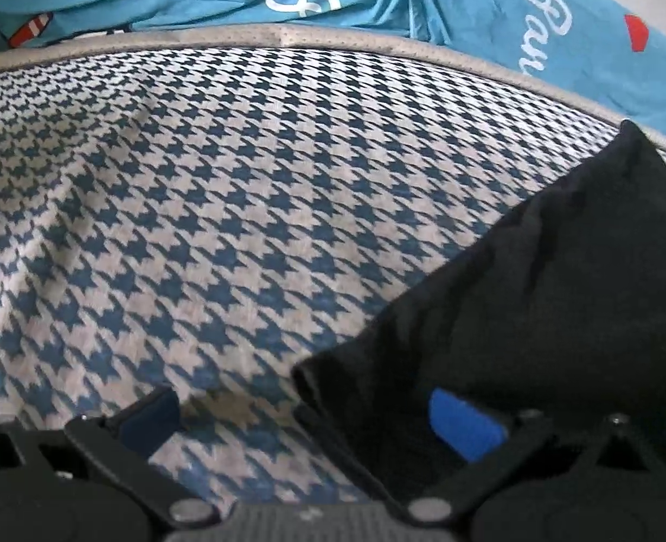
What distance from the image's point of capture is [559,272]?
0.22 m

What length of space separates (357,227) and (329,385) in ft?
0.32

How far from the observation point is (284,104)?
0.29 metres

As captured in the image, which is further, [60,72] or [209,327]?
[60,72]

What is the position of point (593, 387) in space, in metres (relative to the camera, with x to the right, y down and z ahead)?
(0.135, 0.057, 0.171)

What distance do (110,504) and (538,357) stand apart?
0.19 m

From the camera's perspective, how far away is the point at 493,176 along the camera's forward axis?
0.28 meters

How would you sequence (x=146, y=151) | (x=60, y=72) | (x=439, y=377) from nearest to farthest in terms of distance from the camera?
1. (x=439, y=377)
2. (x=146, y=151)
3. (x=60, y=72)

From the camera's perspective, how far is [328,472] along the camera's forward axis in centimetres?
14.1

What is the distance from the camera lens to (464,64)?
0.39 m

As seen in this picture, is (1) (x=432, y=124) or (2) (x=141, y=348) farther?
(1) (x=432, y=124)

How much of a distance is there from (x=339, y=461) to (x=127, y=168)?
0.692 ft

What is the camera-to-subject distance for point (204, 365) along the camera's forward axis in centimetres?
16.1

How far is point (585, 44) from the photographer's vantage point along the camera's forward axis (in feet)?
1.27

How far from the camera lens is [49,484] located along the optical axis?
0.06 metres

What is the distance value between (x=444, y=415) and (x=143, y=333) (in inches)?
5.08

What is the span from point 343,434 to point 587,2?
57.0 cm

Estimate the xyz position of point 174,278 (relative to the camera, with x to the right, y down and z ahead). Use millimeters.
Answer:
(-77, 3, 186)

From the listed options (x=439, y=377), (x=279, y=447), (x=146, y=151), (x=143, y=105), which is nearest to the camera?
(x=279, y=447)

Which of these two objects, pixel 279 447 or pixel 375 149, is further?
pixel 375 149

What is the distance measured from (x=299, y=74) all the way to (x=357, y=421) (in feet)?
0.95

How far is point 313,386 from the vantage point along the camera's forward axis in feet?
0.51

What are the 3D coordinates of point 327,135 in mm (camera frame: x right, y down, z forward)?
(-3, -94, 271)
